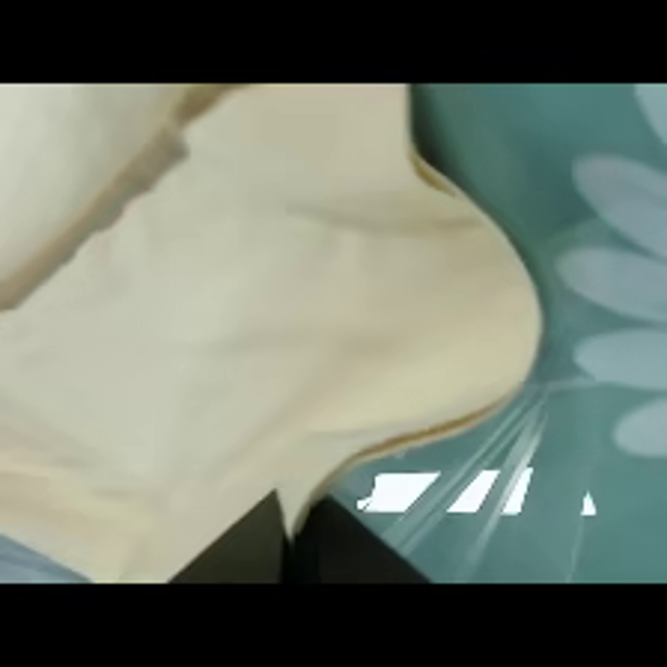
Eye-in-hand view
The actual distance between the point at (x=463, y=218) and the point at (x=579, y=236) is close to 3.0 cm.
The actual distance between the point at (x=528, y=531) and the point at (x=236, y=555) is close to 12.1 cm.
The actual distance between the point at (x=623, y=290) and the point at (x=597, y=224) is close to 1.7 cm.
